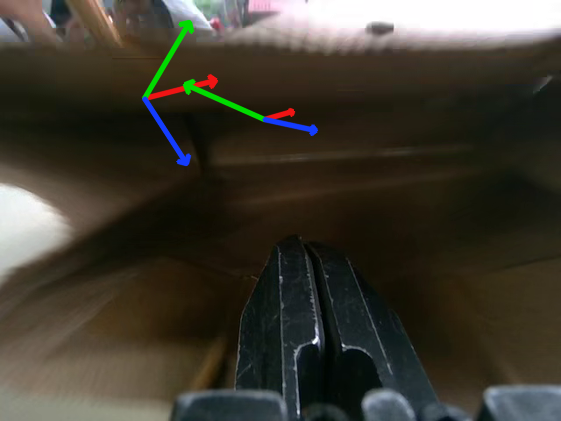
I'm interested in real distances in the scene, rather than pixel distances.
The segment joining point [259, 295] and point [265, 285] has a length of 0.002 m.
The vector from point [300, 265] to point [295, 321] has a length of 0.012 m.
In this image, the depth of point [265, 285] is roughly 0.066 m.
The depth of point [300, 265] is 0.067 m.
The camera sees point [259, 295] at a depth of 0.066 m.
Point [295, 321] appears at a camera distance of 0.057 m.
